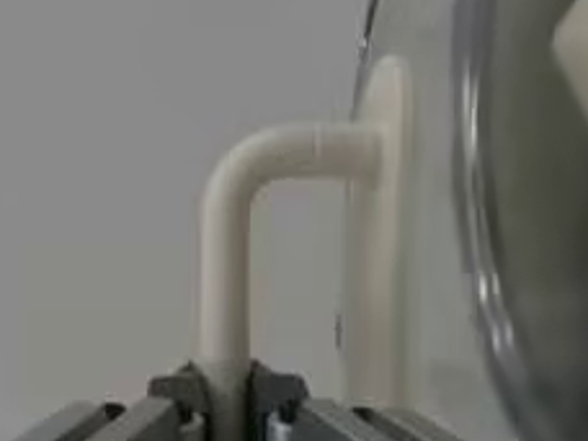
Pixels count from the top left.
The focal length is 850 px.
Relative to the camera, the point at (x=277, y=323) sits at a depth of 52.0 cm.
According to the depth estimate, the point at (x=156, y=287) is 50.6 cm from the camera.
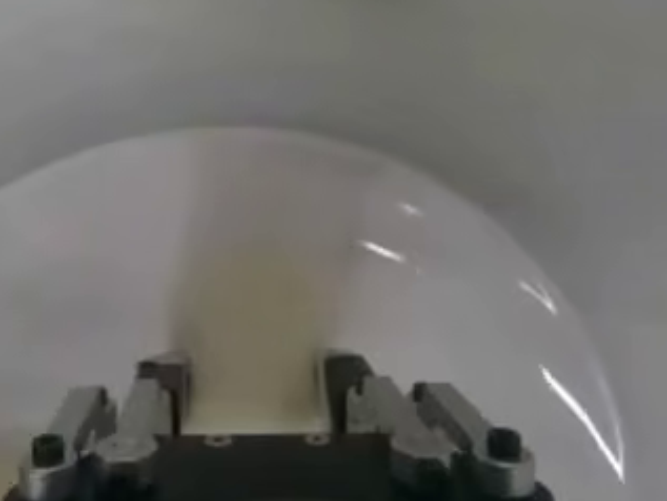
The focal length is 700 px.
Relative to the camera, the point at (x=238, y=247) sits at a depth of 24.7 cm.
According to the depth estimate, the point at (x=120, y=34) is 23.4 cm from the camera.
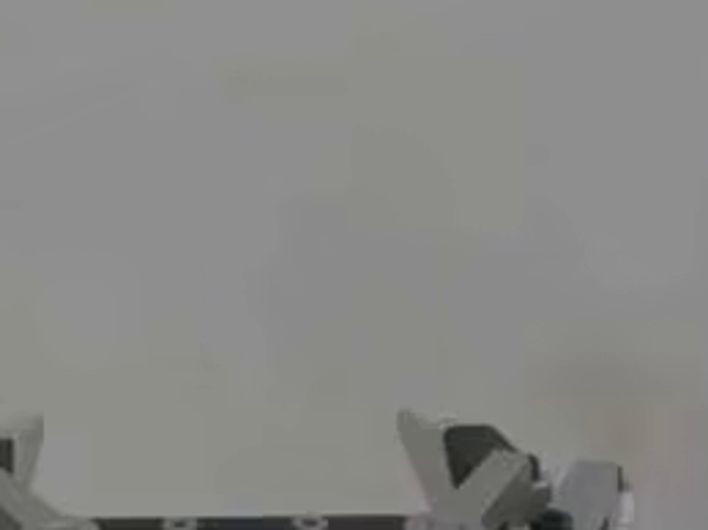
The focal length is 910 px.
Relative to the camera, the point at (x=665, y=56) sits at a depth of 59.7 cm.
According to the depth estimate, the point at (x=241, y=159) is 58.7 cm from the camera.
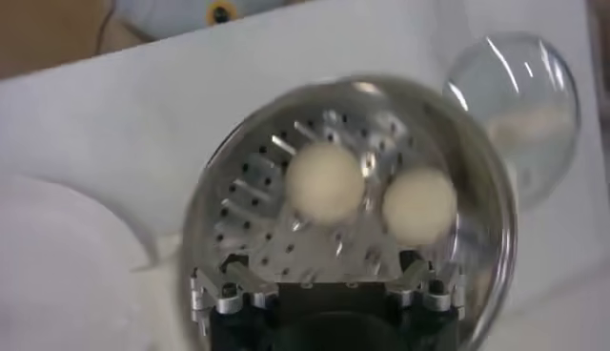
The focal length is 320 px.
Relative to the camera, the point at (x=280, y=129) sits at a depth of 28.8 cm.
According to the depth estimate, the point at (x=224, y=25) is 41.2 cm from the camera.
